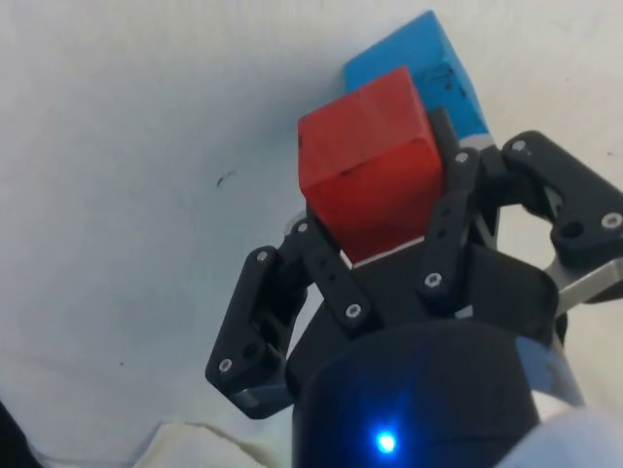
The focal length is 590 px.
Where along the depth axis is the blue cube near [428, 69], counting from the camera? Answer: 256 millimetres
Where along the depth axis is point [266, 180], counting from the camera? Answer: 359 millimetres
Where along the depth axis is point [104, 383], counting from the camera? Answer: 505 millimetres
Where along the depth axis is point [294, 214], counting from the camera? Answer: 376 millimetres
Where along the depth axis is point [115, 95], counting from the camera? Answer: 322 millimetres
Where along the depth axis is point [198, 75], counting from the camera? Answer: 313 millimetres
